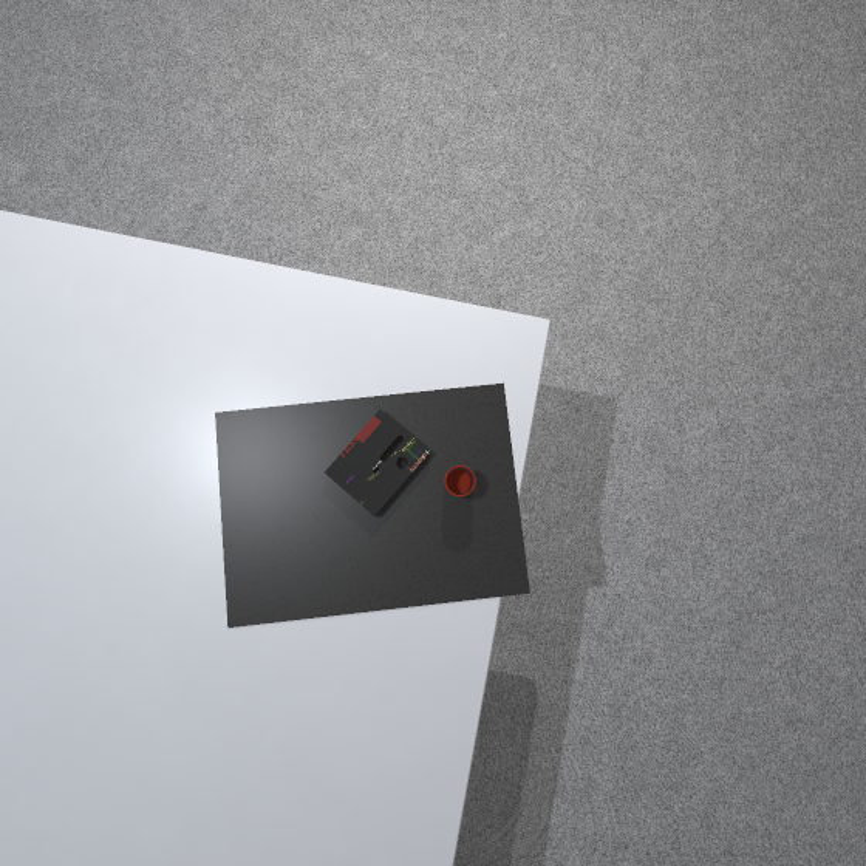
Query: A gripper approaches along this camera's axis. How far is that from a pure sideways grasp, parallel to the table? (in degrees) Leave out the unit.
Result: 83
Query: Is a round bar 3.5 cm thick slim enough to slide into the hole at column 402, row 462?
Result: no
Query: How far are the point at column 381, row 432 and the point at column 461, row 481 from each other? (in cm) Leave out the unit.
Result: 13.2
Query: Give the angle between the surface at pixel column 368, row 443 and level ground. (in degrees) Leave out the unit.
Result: 0
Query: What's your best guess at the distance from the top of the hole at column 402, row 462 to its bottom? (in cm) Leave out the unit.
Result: 1.4
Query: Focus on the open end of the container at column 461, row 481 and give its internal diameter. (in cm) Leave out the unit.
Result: 3.7
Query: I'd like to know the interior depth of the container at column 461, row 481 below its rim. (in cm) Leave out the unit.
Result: 4.1
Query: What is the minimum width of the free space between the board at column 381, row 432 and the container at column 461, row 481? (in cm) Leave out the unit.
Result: 3.6
